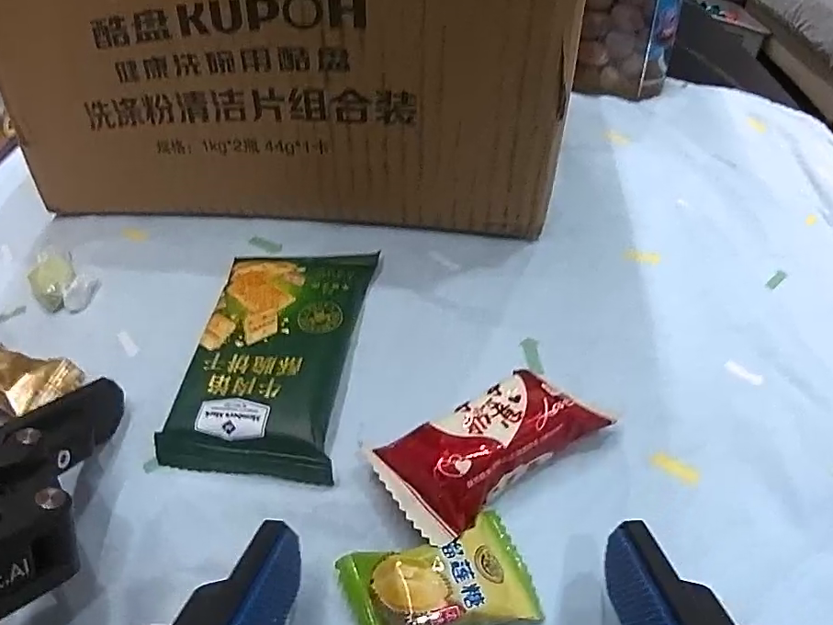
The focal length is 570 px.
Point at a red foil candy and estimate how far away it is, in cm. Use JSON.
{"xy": [462, 458], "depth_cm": 13.1}
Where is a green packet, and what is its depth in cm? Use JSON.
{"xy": [258, 392], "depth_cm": 14.6}
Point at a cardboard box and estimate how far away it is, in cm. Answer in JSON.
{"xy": [330, 18], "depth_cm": 14.1}
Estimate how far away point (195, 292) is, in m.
0.186
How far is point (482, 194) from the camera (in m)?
0.191
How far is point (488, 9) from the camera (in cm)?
13.6
